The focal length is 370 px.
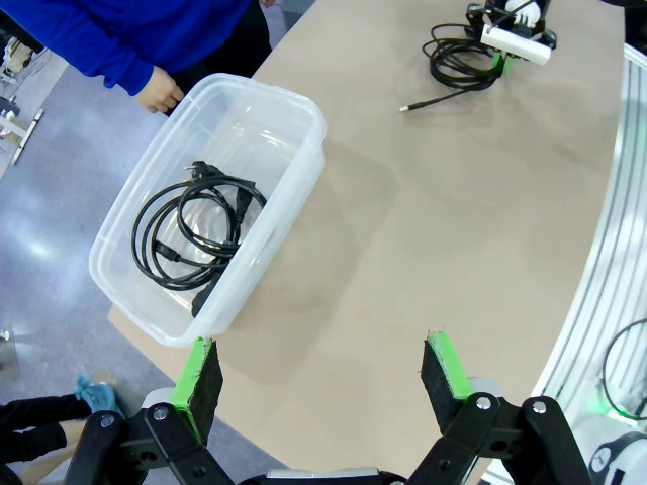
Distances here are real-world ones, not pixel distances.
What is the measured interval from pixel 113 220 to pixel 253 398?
0.995ft

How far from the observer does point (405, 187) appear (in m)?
0.478

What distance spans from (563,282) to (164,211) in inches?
22.00

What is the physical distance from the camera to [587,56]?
0.466 m

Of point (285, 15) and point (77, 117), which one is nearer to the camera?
point (285, 15)

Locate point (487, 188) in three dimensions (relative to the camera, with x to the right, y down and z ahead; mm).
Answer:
(221, -82, 454)

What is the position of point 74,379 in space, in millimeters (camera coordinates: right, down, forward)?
(-1317, 688, 1546)

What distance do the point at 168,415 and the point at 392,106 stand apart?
1.704ft

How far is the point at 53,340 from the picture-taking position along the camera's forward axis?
1.639 metres

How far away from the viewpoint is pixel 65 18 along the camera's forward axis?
452 millimetres

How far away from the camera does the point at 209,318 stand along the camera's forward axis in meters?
0.378

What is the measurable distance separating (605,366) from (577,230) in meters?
0.269

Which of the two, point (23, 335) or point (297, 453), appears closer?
point (297, 453)

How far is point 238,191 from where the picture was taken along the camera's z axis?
19.34 inches

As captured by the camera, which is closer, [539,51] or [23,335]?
[539,51]

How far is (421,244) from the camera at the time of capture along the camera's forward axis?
1.495ft

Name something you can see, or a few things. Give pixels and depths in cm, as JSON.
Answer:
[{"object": "bin", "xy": [304, 152], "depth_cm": 39.9}]

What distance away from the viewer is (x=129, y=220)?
1.513ft
